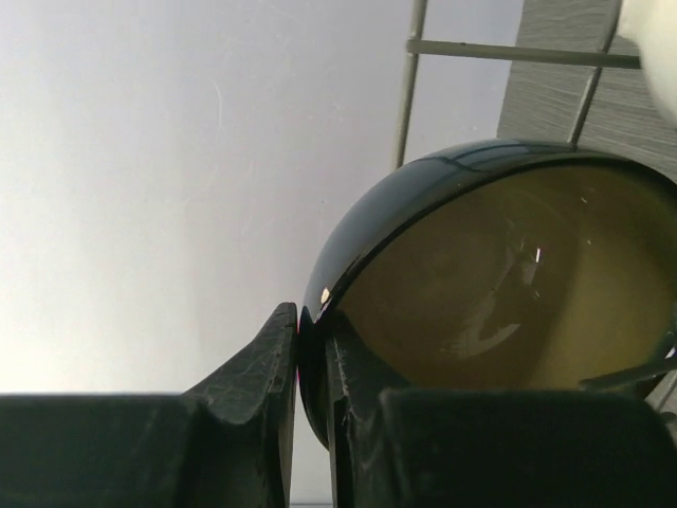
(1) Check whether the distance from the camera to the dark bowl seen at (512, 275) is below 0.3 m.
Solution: Yes
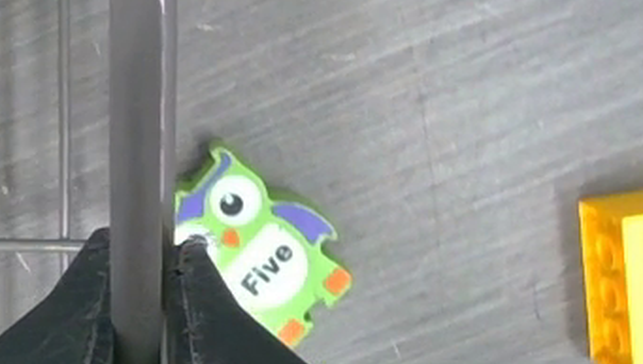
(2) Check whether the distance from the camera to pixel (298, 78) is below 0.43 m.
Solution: Yes
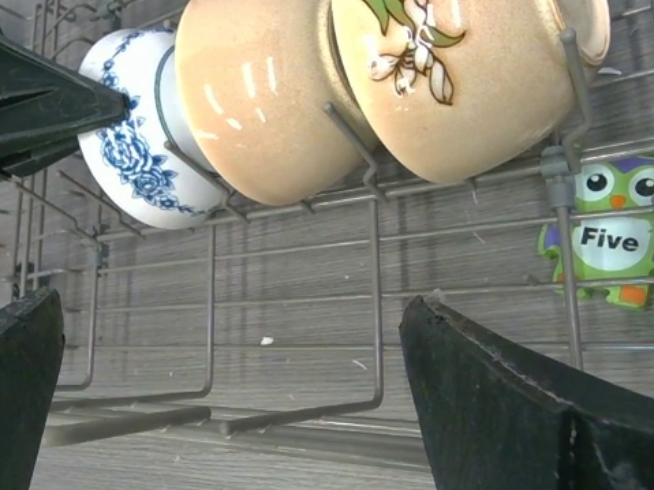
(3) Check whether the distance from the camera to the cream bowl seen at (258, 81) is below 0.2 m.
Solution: No
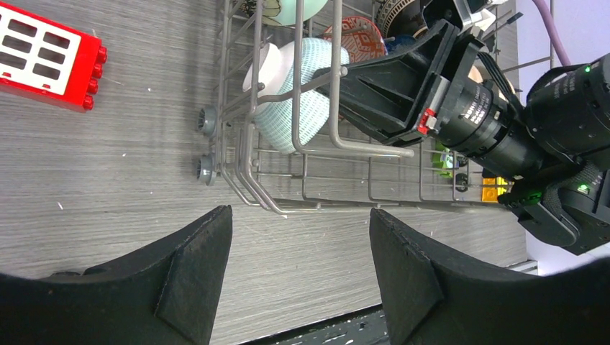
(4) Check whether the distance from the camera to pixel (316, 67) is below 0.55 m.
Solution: Yes
